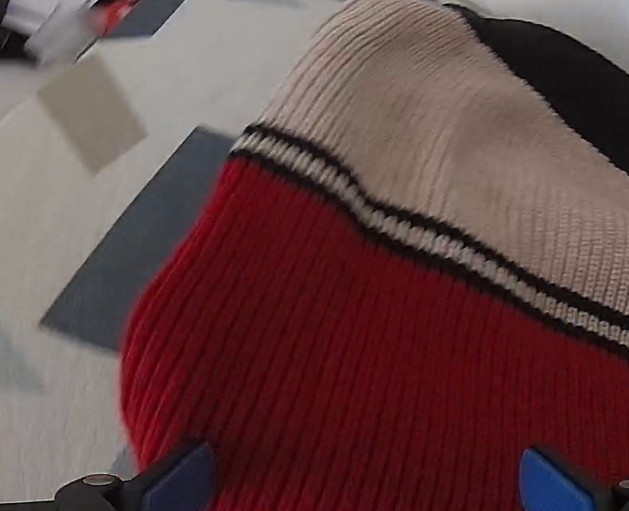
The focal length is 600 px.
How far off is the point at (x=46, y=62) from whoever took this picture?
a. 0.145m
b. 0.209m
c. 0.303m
c. 0.303m
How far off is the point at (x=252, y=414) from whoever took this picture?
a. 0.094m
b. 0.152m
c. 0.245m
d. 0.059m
b. 0.152m
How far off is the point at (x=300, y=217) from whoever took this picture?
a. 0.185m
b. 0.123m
a. 0.185m
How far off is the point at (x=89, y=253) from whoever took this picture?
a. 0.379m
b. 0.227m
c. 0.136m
b. 0.227m
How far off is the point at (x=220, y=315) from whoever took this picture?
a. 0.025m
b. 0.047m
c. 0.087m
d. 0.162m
d. 0.162m
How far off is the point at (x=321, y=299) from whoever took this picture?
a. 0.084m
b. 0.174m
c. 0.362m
b. 0.174m
